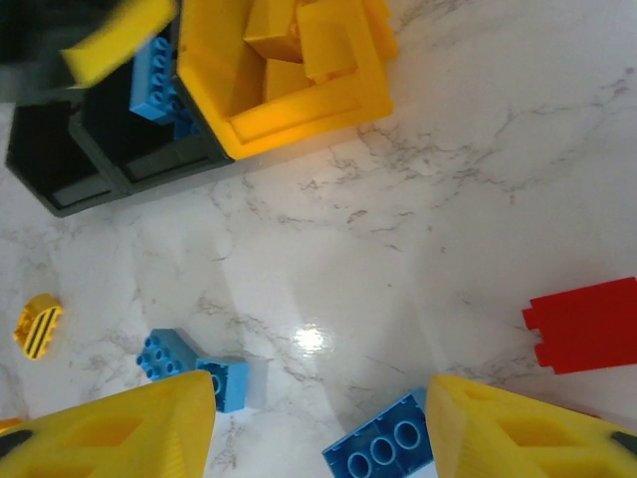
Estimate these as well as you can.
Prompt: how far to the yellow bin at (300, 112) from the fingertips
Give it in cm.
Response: about 19 cm

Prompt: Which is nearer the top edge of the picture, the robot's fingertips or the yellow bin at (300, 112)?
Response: the yellow bin at (300, 112)

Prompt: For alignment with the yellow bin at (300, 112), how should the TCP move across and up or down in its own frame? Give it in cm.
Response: 1 cm left / 4 cm up

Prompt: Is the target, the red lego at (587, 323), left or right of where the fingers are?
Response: right

